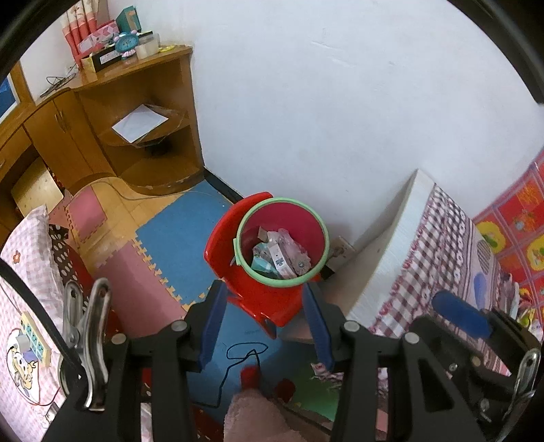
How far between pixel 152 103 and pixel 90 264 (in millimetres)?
977

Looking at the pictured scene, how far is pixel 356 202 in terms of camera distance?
57.5 centimetres

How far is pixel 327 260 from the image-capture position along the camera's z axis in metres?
0.851

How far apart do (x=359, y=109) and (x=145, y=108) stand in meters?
1.034

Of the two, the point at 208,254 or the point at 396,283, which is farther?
the point at 208,254

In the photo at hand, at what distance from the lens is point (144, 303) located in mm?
821

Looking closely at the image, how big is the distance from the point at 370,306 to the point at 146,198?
1.276 m

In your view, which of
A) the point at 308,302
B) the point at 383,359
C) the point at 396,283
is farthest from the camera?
the point at 396,283

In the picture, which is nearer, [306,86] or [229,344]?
[306,86]

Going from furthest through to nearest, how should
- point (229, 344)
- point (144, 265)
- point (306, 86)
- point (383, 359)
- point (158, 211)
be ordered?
1. point (158, 211)
2. point (144, 265)
3. point (229, 344)
4. point (306, 86)
5. point (383, 359)

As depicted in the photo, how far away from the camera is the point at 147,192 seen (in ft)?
3.559

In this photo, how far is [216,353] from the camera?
767 millimetres

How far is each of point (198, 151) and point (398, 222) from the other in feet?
3.244

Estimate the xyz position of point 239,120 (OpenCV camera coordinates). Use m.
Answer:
(-0.113, -0.356, 0.678)

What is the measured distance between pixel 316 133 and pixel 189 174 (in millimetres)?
819

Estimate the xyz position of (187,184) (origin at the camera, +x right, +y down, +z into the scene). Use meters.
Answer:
(-0.488, -0.214, 1.133)

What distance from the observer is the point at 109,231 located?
3.191 ft

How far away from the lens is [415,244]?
0.864 feet

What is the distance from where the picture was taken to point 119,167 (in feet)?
3.288

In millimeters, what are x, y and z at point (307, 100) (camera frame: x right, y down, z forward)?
(90, -303, 462)

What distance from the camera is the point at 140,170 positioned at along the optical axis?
1078 millimetres

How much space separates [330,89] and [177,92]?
2.206ft

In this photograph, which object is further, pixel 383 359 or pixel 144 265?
pixel 144 265
